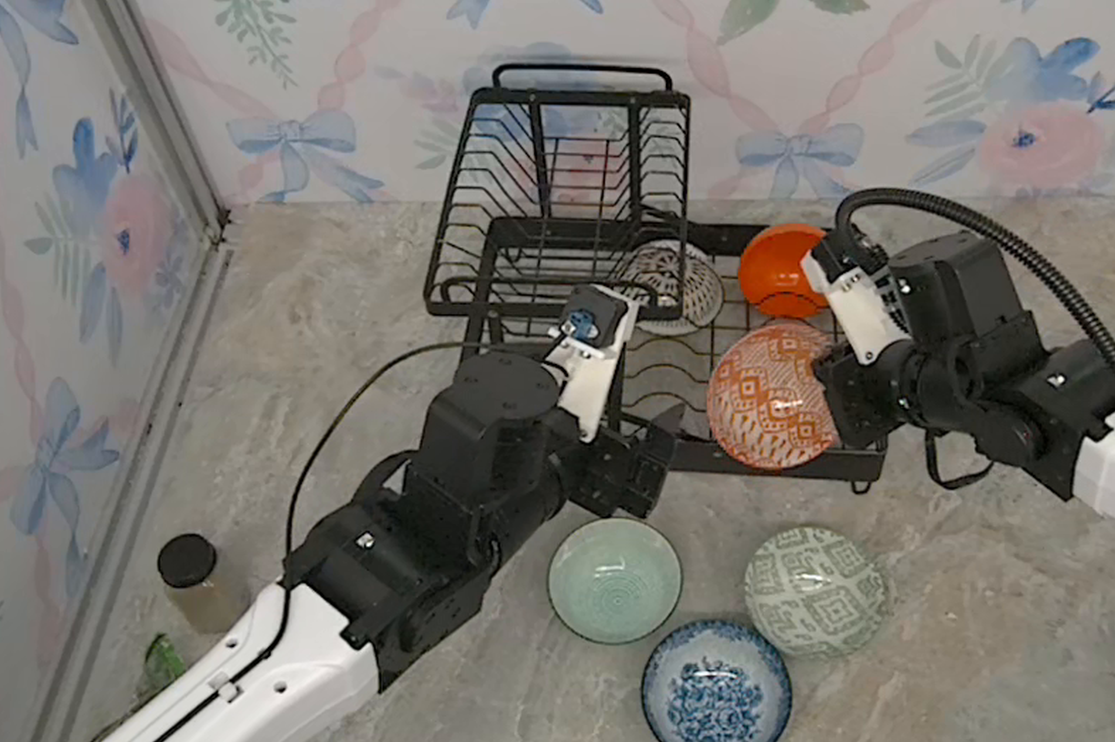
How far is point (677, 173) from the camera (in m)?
0.916
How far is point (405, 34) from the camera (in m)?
1.079
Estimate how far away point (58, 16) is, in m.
0.973
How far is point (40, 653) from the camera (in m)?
0.933
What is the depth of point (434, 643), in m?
0.545
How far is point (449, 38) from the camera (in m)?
1.087
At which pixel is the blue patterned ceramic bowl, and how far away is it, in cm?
(717, 693), 87.1 cm
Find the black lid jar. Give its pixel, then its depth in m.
(189, 562), 0.846 m
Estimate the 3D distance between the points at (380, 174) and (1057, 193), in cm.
79.7
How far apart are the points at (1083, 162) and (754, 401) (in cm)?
61.4
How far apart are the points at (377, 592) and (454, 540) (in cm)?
5.3
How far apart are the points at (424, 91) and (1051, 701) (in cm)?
84.6
